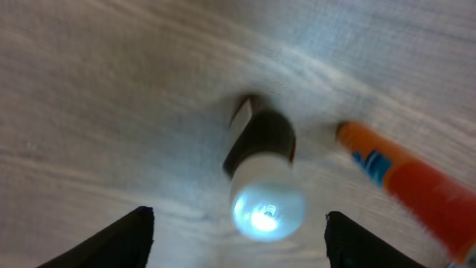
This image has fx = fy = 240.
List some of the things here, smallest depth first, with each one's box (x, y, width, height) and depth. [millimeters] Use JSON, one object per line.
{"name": "dark bottle with white cap", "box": [223, 95, 83, 146], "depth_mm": 88}
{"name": "orange tube", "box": [337, 122, 139, 142], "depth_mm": 97}

